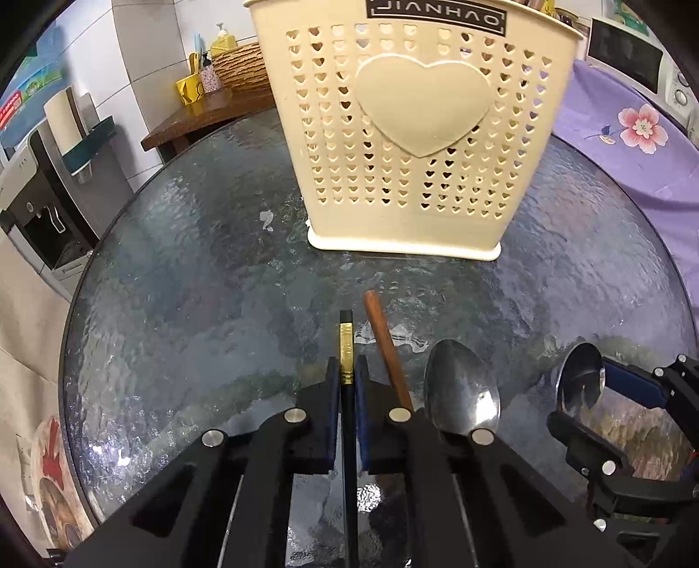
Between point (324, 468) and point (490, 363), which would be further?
point (490, 363)

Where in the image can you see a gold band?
(346, 350)

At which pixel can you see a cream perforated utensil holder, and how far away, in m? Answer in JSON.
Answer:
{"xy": [411, 131], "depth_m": 0.099}

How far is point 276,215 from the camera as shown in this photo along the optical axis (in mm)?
206

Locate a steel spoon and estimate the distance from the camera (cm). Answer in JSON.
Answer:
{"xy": [461, 389], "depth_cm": 10.4}

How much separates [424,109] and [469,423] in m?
0.132

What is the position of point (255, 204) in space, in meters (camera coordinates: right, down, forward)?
(-0.083, -0.080, 0.217)

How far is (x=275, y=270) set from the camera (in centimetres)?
17.3

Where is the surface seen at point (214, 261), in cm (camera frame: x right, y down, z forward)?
(-10.1, -2.6, 18.3)

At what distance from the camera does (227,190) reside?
0.238 metres

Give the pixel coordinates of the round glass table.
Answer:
(175, 271)

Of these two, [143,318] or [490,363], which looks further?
[143,318]

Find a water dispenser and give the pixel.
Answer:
(44, 210)

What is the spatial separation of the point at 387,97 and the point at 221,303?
15.1cm

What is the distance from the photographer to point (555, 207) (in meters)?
0.200

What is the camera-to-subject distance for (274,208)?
211mm

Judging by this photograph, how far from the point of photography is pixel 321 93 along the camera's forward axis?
9.0cm

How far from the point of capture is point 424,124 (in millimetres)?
94

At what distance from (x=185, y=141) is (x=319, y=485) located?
0.790m

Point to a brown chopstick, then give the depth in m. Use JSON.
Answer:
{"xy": [387, 350], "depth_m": 0.135}

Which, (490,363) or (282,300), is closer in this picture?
(490,363)

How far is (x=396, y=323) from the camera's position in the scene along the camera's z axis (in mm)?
146

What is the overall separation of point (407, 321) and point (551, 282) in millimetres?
116
